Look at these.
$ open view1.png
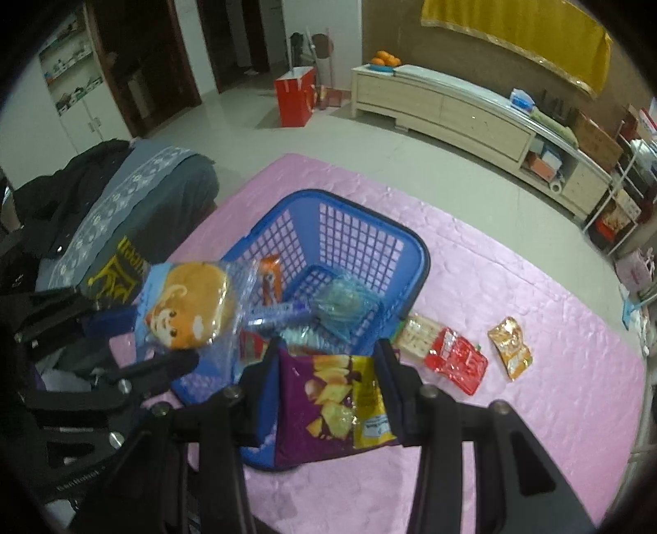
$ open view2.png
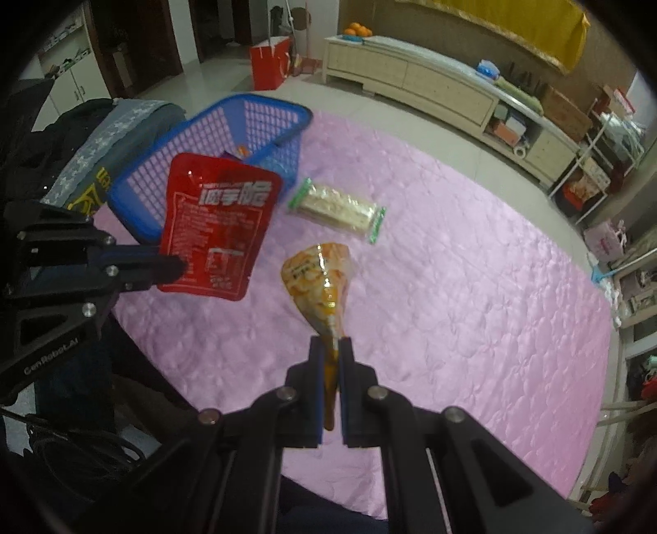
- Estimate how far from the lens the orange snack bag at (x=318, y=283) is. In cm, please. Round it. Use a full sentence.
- The distance between the camera and the orange snack bag at (x=318, y=283) comes out to 12 cm.
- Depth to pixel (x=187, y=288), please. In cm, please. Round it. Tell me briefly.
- The distance between the lens and pixel (x=187, y=288) is 14 cm.
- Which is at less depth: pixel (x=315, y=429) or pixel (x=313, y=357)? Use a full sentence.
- Of pixel (x=315, y=429) and pixel (x=313, y=357), the shallower in depth is pixel (x=315, y=429).
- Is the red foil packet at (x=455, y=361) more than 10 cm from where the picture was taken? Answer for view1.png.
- yes
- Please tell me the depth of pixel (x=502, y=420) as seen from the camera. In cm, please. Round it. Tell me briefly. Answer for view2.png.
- Pixel (x=502, y=420) sits 25 cm from the camera.
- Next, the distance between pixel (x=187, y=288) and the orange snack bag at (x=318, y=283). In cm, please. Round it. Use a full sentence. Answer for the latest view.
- The segment joining pixel (x=187, y=288) and the orange snack bag at (x=318, y=283) has a length of 9 cm.
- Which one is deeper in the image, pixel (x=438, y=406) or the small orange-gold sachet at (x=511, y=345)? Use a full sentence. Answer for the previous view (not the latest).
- Of the two, the small orange-gold sachet at (x=511, y=345) and pixel (x=438, y=406), the farther is the small orange-gold sachet at (x=511, y=345).
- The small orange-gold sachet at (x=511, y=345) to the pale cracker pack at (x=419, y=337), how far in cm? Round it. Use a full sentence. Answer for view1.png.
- The distance separating the small orange-gold sachet at (x=511, y=345) and the pale cracker pack at (x=419, y=337) is roughly 16 cm.
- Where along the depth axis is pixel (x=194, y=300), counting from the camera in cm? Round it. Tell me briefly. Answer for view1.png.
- Pixel (x=194, y=300) lies at roughly 11 cm from the camera.
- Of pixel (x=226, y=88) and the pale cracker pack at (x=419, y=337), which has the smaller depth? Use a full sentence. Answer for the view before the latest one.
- In the comparison between pixel (x=226, y=88) and the pale cracker pack at (x=419, y=337), the closer to the camera is the pale cracker pack at (x=419, y=337).
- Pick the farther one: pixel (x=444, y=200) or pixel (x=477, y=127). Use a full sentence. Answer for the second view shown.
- Of the pair pixel (x=444, y=200) and pixel (x=477, y=127), the one farther out is pixel (x=477, y=127).
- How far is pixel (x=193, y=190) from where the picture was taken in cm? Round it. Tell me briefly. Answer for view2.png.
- The camera sees pixel (x=193, y=190) at a depth of 11 cm.
